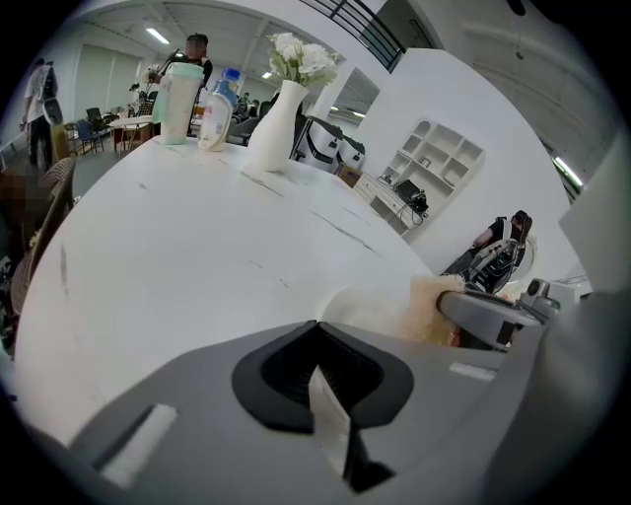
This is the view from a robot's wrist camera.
I want the one farther from the camera, the surface at (429, 220) or the surface at (237, 167).
The surface at (429, 220).
Based on this photo, what's the distance between the surface at (344, 241) and the surface at (275, 307)?
0.171 m.
The surface at (300, 220) is how far from the camera?
0.234 m.
Range to the surface at (344, 241)?
0.254 m.
Tell me: the surface at (275, 307) or the surface at (377, 234), which is nearer the camera?
The surface at (275, 307).
